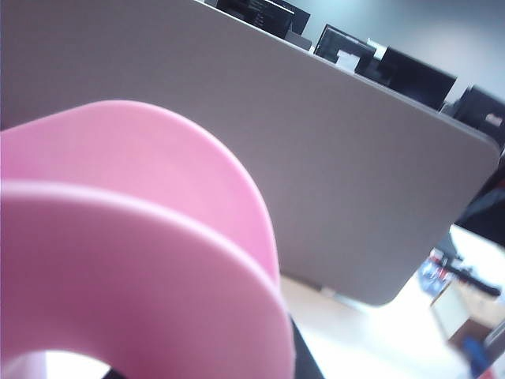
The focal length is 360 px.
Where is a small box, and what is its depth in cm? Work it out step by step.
Position in the image: (465, 311)
Opposite edges: (443, 290), (487, 334)
Size in pixels = √((487 - 443)² + (334 - 290)²) = 62 px
Physical size ≈ 11.8 cm
Distance = focal length · physical size / size in pixels = 360 · 11.8 / 62 = 68.5 cm
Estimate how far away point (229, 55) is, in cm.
46.9
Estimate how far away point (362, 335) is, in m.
0.592
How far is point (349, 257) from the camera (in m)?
0.595
